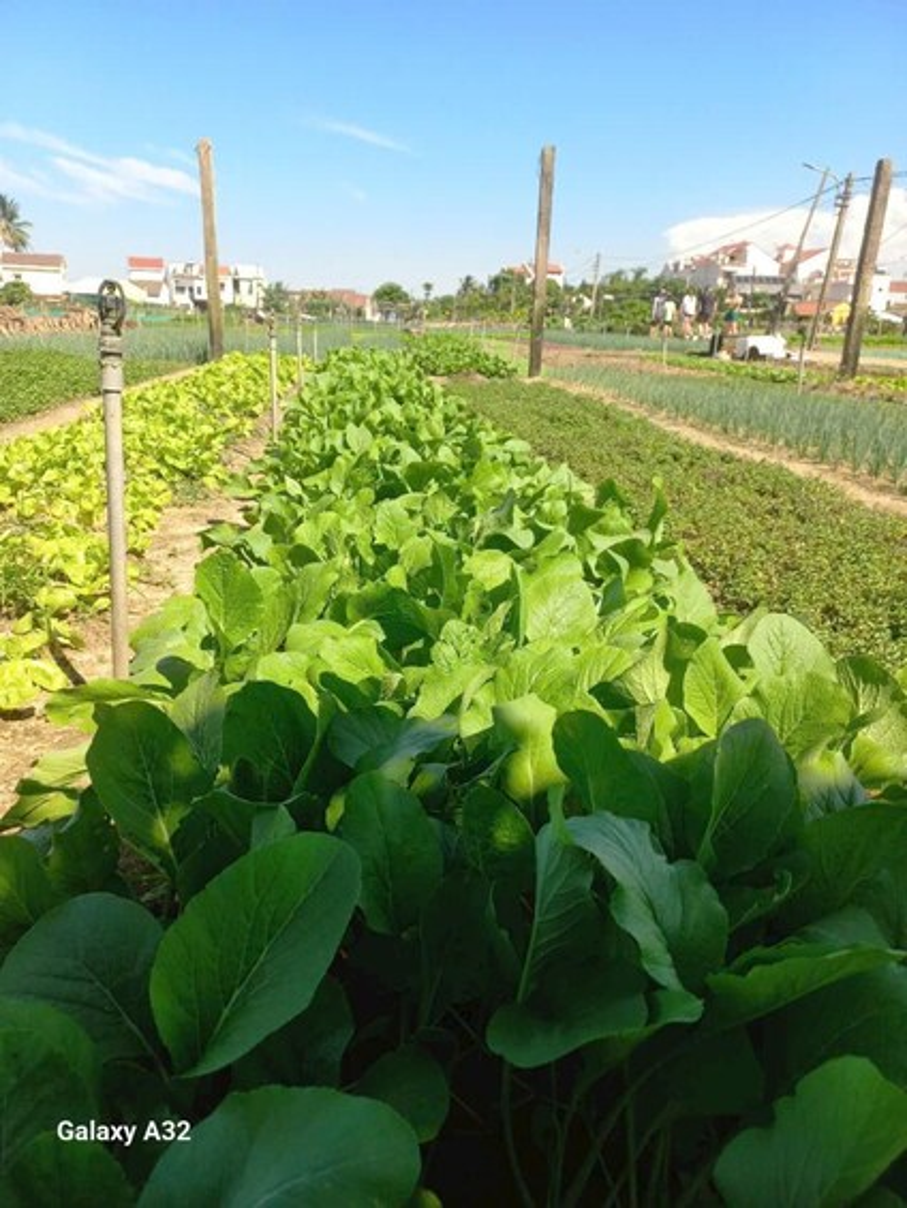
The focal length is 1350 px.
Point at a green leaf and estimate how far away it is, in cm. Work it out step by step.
Location: (251, 950)
Opposite edges: (172, 1055), (339, 841)
Size in pixels = sqrt((339 - 172)^2 + (1055 - 841)^2) = 271 px
True size ≈ 18.9 cm
Depth = focal length * true size / size in pixels = 1350 * 18.9 / 271 = 94.2 cm
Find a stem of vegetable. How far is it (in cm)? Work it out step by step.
Location: (510, 1138)
Opposite edges: (503, 1063), (525, 1206)
Size in pixels = sqrt((525 - 503)^2 + (1206 - 1063)^2) = 145 px
True size ≈ 11.0 cm
Depth = focal length * true size / size in pixels = 1350 * 11.0 / 145 = 102.4 cm
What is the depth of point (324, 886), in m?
0.94
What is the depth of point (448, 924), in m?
1.04
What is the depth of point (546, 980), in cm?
100.5
